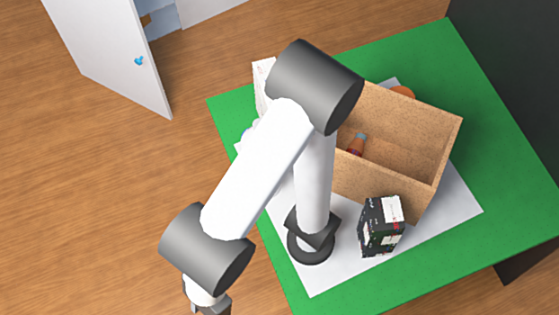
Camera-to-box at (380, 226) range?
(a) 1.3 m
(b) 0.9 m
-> (a) 1.3 m
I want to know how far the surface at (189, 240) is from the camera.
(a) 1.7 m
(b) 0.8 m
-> (b) 0.8 m
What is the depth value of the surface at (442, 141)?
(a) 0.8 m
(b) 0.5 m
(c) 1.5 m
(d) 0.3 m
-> (c) 1.5 m
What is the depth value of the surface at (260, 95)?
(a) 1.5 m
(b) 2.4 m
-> (a) 1.5 m
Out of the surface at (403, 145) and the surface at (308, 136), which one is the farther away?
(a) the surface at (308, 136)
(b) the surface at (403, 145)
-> (b) the surface at (403, 145)
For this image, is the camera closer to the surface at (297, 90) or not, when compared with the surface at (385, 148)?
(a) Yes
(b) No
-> (a) Yes
